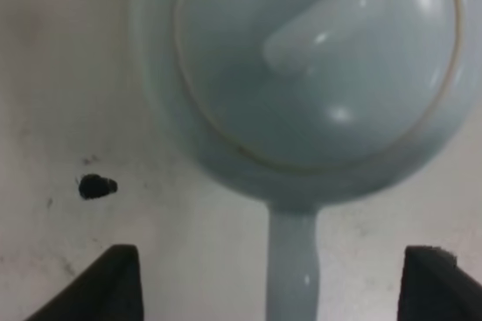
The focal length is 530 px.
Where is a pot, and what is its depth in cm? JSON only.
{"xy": [291, 280], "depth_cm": 17.3}
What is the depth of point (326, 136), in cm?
16.2
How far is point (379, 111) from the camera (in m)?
0.161
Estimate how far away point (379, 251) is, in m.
0.172
